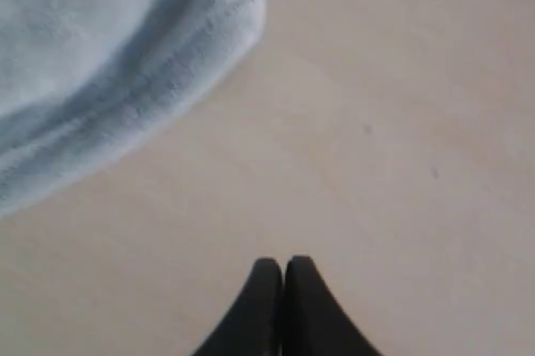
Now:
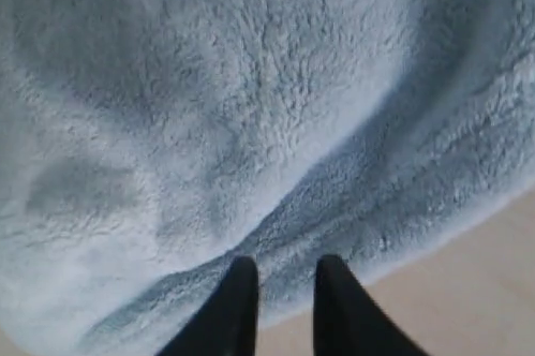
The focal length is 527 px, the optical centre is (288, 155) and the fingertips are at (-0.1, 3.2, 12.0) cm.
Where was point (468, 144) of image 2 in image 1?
[198, 37]
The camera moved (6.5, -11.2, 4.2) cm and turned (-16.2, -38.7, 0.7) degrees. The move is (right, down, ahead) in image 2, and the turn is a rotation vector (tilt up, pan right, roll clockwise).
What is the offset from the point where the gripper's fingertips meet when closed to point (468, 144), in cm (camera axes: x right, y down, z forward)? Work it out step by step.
Same point in image 1: (198, 37)
Lens distortion: small
Without the rotation = (198, 37) rotated by (16.2, 38.7, -0.7) degrees = (593, -172)
Shift in y = -172 − 144 = -316 px
Pixels from centre = -172 − 155 = -327 px
Depth = (focal length × move down − pixels from centre × move ahead) ÷ shift = (527 × (-11.2) − (-327) × 4.2) ÷ (-316) = (-5902.4 − (-1373.4)) ÷ (-316) = -4529 ÷ (-316) = 14.3 cm
Right of the camera = (x − centre x) × depth ÷ focal length = (468 − 288) × 14.3 ÷ 527 = 4.9 cm
Down from the camera = (y − centre y) × depth ÷ focal length = (144 − 155) × 14.3 ÷ 527 = -0.3 cm
Offset = (right, down, depth) − fingertips = (4.9, -0.3, 14.3) − (-0.1, 3.2, 12.0) = (5.0, -3.5, 2.3) cm
Is that point where the fingertips would close? no
